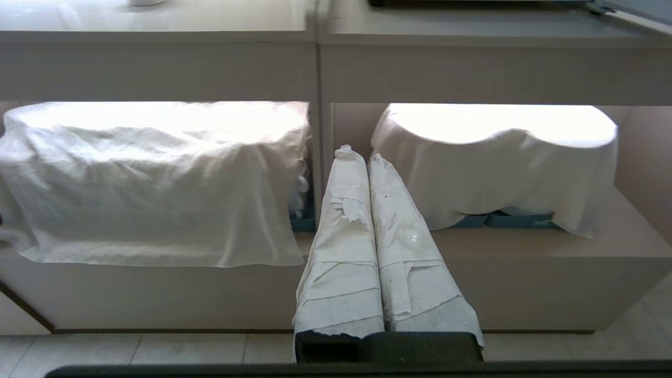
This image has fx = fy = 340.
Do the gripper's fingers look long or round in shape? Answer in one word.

Long

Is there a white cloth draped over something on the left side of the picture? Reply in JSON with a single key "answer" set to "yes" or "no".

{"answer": "yes"}

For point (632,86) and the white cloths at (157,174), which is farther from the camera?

The white cloths at (157,174).

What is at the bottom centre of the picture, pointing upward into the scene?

It is a pair of gripper fingers wrapped in whitish tape.

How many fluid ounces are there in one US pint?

There are 16 US fluid ounces in one US pint.

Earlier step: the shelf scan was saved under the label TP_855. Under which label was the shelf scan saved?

TP_855

